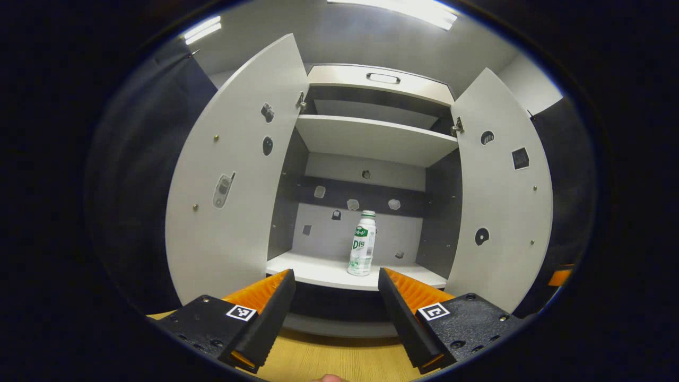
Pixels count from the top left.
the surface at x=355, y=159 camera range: 685 millimeters
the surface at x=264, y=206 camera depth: 334 millimeters
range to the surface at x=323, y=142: 582 millimeters
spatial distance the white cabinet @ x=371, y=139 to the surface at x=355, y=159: 189 millimeters
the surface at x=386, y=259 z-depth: 607 millimeters
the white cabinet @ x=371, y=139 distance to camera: 502 millimeters
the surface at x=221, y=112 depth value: 155 millimeters
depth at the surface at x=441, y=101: 393 millimeters
